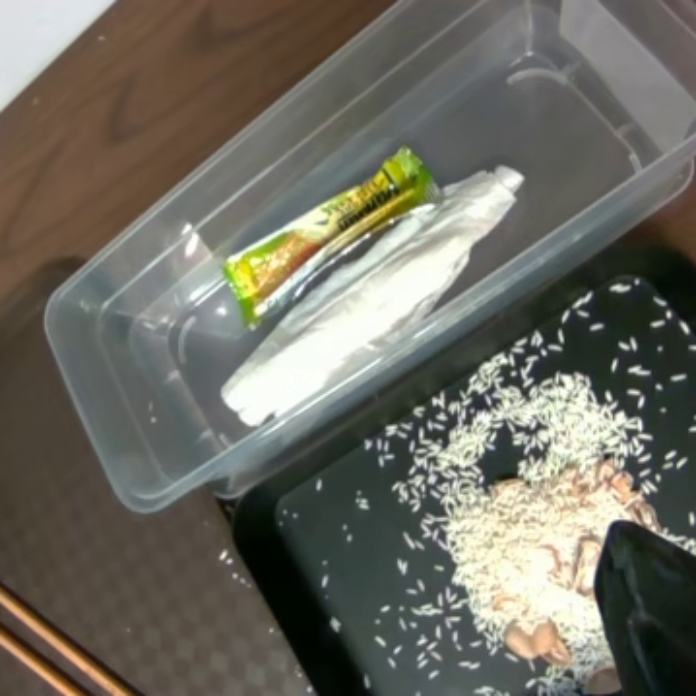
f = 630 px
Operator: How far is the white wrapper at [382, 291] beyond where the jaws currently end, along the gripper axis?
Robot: Approx. 25.7cm.
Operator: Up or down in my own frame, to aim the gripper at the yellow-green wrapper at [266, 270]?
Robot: Down.
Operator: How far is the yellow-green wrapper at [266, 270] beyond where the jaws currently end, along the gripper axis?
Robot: Approx. 29.1cm.
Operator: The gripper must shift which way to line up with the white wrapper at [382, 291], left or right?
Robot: Right.
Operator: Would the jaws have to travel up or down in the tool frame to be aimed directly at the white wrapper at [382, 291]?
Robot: Down.
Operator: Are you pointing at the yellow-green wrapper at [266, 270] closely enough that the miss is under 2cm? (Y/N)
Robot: N
